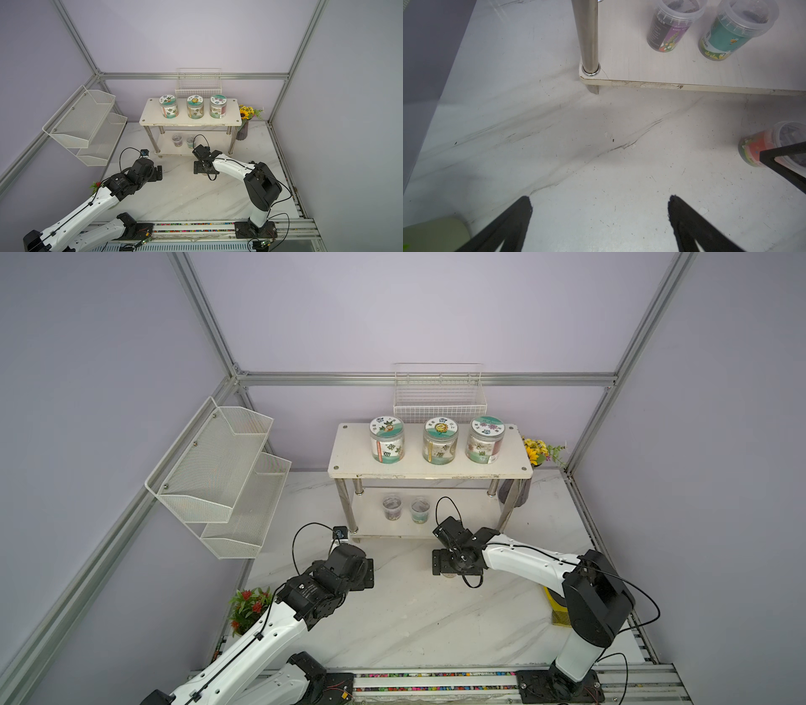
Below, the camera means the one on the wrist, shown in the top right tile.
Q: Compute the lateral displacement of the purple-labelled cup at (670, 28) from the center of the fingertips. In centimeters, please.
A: right by 9.9
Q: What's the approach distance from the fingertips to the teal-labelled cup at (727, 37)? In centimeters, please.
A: 17.0
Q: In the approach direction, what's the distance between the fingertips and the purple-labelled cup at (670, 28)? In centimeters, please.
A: 17.8
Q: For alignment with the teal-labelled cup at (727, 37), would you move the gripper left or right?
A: right
